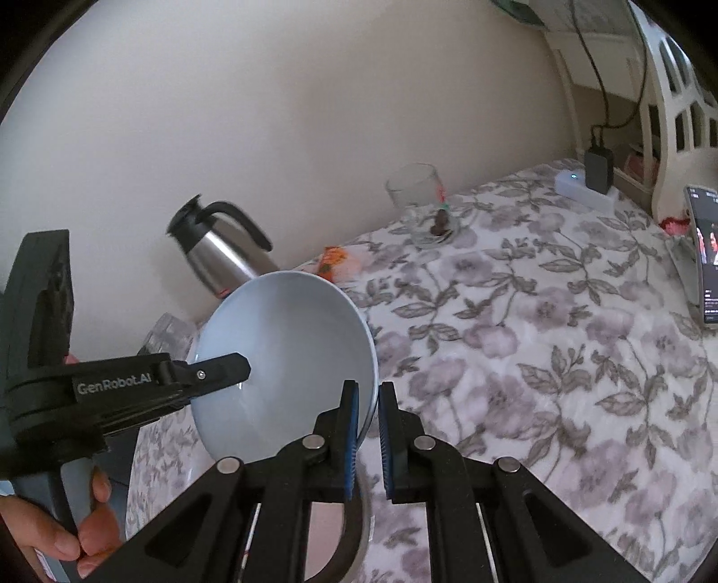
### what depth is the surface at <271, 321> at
The depth is 163 mm.

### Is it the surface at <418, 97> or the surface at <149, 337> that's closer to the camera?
the surface at <418, 97>

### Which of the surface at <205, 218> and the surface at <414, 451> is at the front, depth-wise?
Looks like the surface at <414, 451>.

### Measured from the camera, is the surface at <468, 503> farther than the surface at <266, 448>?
no

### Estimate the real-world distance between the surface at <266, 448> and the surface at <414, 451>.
~107 mm

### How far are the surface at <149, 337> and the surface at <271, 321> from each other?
Straight line: 789 mm.

